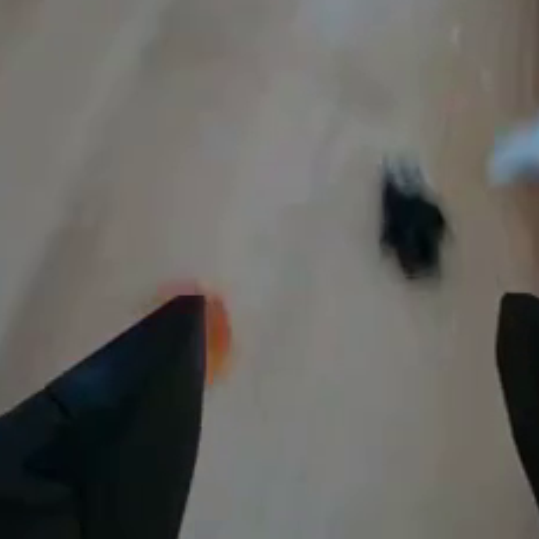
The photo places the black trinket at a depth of 21.6 centimetres.
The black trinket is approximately 1.8 centimetres in width.
